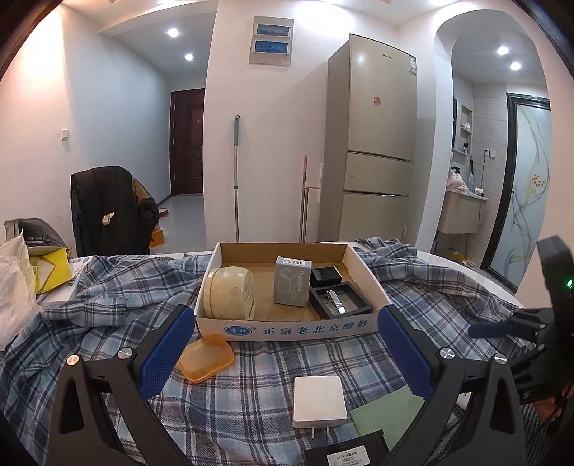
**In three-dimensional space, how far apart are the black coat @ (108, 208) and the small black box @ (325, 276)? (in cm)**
139.3cm.

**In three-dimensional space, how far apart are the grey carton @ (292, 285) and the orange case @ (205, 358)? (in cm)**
14.8cm.

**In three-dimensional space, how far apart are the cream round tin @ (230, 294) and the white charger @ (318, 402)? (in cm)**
13.8cm.

